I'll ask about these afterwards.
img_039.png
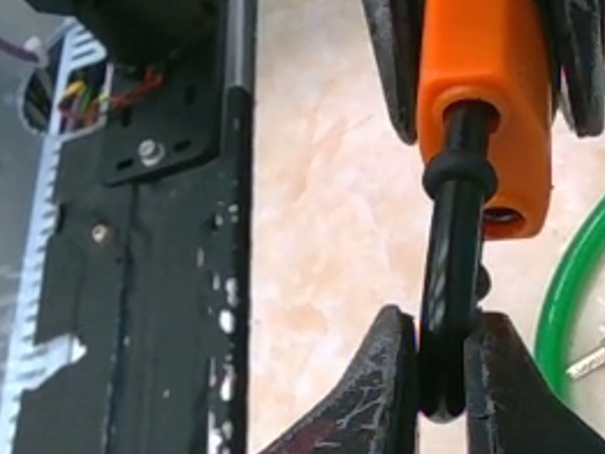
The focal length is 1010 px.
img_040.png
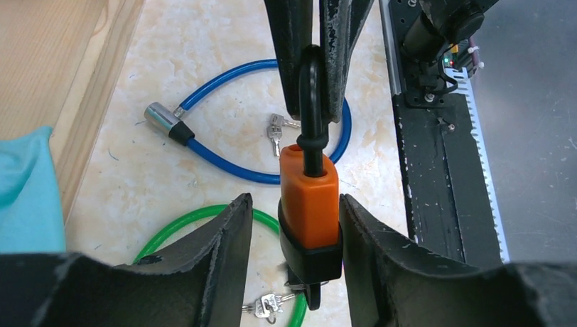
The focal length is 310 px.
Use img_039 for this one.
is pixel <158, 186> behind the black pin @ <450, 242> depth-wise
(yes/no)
yes
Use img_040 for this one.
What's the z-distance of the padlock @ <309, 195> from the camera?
10.3 cm
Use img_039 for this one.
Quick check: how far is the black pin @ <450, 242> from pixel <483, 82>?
2.5 cm
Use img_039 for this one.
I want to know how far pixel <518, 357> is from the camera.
11.9 cm
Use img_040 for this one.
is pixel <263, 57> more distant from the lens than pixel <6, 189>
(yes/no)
yes
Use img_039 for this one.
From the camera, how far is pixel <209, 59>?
58.1 cm
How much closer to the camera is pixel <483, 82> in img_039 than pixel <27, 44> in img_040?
24.1 cm
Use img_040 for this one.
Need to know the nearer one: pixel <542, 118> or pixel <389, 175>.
pixel <389, 175>
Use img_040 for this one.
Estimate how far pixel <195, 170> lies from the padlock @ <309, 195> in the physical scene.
29.3 cm
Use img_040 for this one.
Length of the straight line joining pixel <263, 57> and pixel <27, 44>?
29.3 cm
